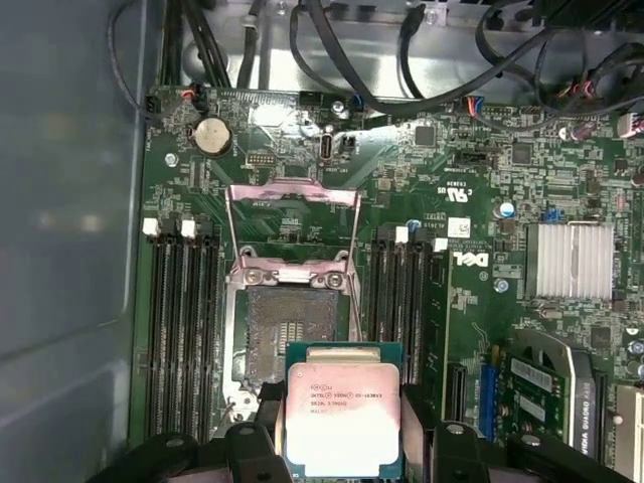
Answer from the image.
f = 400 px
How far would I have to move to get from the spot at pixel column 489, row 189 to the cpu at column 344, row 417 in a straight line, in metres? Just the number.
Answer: 0.160
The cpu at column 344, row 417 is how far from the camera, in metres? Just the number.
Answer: 0.146
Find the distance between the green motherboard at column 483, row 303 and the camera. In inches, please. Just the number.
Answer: 9.2
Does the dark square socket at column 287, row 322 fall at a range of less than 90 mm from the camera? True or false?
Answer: False.
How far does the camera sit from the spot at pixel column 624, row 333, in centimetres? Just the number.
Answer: 23.5
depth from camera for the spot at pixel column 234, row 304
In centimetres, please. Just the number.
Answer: 22.9
